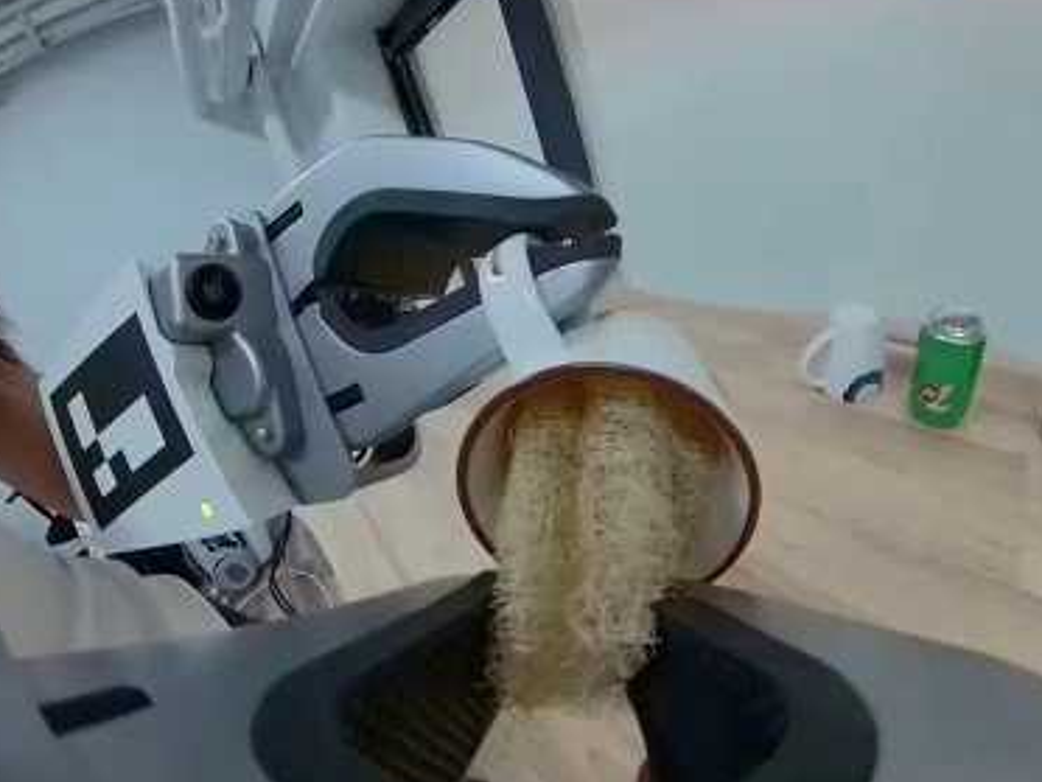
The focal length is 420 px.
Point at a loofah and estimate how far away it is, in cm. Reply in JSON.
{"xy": [606, 475], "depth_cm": 10.3}
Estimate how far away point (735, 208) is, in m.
0.924
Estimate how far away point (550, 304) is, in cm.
11.1
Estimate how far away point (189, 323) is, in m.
0.098
